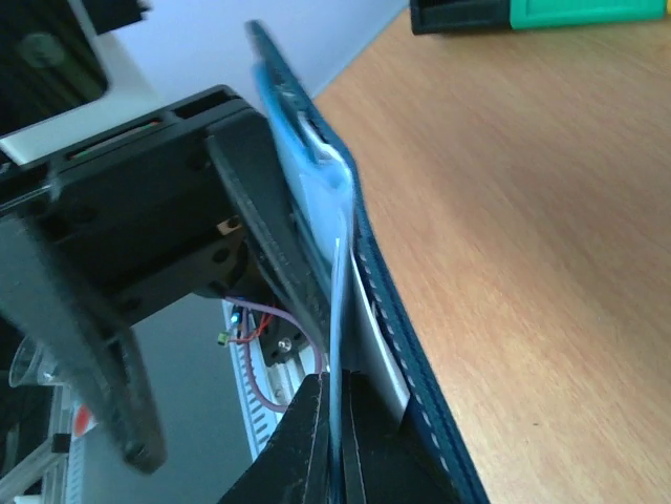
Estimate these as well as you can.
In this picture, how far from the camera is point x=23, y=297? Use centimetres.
Approximately 10.5 cm
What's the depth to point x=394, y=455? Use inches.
Approximately 2.3 in
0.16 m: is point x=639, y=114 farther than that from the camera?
Yep
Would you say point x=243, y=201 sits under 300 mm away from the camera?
Yep
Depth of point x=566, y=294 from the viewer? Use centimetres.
Approximately 29.9 cm
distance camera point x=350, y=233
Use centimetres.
Approximately 8.5 cm
